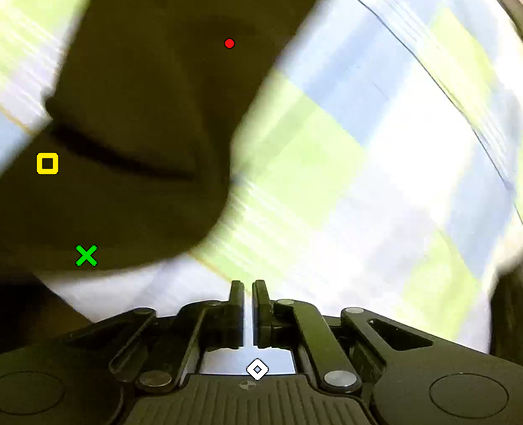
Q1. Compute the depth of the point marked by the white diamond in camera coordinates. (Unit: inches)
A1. 11.7 inches.

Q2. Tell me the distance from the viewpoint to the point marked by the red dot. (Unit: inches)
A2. 10.9 inches.

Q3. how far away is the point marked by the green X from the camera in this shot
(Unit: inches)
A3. 9.3 inches.

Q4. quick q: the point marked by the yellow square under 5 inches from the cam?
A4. No.

